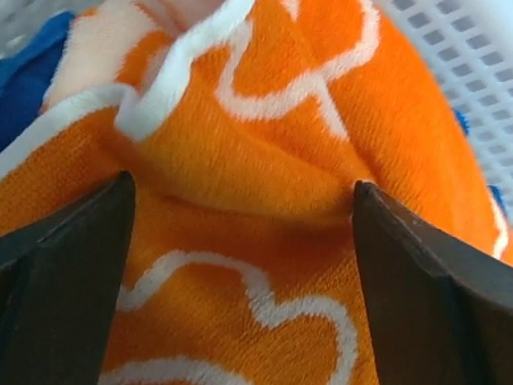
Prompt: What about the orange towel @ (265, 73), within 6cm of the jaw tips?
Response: Yes.

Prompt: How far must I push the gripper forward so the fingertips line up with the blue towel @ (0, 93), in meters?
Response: 0.019m.

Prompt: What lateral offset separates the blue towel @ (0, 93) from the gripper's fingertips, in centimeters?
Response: 6.9cm to the left.

